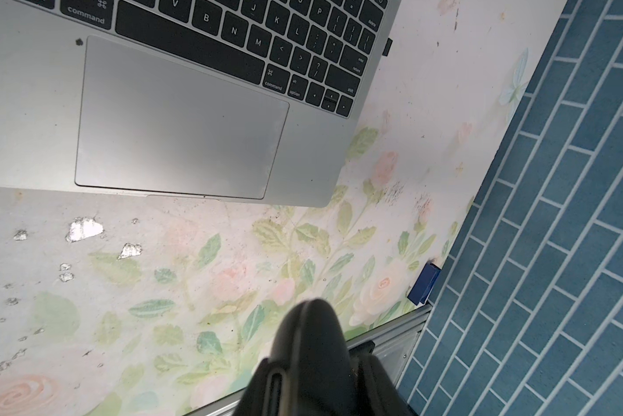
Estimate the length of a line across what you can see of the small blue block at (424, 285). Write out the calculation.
Real span ~ 8.7 cm
Edge pixels: (414, 303), (436, 265)
Apparent span = sqrt((436 - 414)**2 + (303 - 265)**2) = 44 px
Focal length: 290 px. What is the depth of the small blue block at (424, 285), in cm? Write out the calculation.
Distance = focal length * real span / apparent span = 290 * 8.7 / 44 = 57.3 cm
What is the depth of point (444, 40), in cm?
34.1
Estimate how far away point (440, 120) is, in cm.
40.5
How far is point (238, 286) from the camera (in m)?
0.319
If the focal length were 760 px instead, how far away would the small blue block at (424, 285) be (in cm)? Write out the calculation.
Distance = focal length * real span / apparent span = 760 * 8.7 / 44 = 150.3 cm
